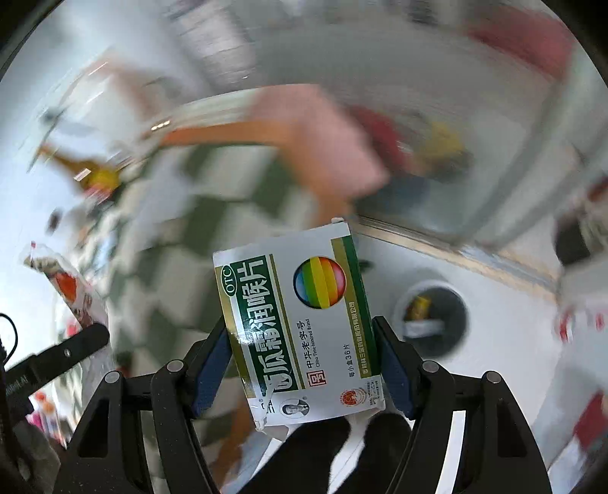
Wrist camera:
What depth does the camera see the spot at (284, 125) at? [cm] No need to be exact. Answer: 25 cm.
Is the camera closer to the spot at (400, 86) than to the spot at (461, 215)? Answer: Yes.
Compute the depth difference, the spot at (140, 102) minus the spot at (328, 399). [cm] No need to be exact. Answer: 17 cm.
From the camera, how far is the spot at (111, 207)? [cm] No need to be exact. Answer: 35 cm.
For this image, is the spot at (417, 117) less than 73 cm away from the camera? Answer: Yes.
